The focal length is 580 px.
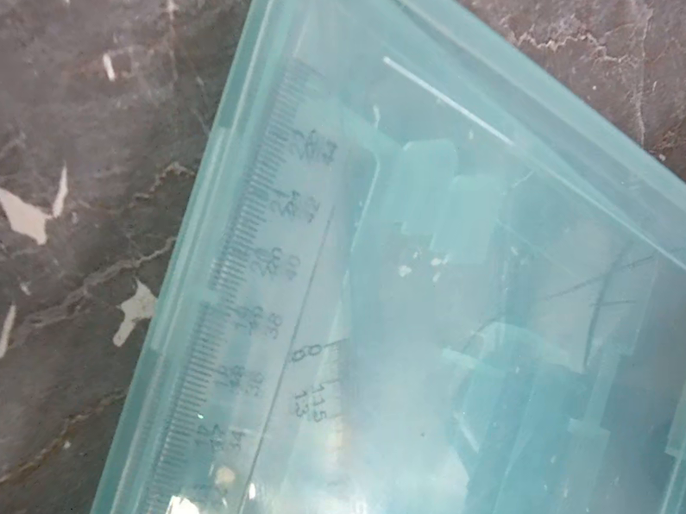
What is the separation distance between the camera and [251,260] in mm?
109

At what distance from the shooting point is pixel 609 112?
0.191 m

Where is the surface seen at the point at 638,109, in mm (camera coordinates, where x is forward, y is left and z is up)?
(201, -83, 39)

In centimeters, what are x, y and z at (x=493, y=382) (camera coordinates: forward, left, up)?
(16.2, -3.8, -3.2)

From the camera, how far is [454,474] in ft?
0.505

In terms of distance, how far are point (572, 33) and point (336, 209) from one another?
0.090 metres

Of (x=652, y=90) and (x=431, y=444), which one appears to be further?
(x=652, y=90)

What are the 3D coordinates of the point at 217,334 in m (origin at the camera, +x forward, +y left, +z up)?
(0.105, 0.024, -0.013)

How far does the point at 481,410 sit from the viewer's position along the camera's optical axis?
160 mm

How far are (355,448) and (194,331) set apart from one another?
4.9 centimetres

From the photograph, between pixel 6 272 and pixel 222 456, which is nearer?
pixel 6 272

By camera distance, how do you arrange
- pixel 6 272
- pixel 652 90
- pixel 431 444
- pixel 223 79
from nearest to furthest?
1. pixel 6 272
2. pixel 223 79
3. pixel 431 444
4. pixel 652 90

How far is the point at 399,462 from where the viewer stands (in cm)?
14.0

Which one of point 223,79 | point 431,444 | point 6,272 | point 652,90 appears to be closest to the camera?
point 6,272

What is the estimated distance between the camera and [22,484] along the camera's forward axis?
0.268 ft

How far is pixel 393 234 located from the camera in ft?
0.435

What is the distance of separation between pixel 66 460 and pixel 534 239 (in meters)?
0.129

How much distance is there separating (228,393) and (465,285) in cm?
6.8

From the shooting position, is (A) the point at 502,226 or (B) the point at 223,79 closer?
(B) the point at 223,79

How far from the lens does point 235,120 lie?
10.5 cm

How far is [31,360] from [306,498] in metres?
0.066

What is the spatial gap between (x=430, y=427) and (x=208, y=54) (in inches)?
3.76

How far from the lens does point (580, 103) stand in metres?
0.179
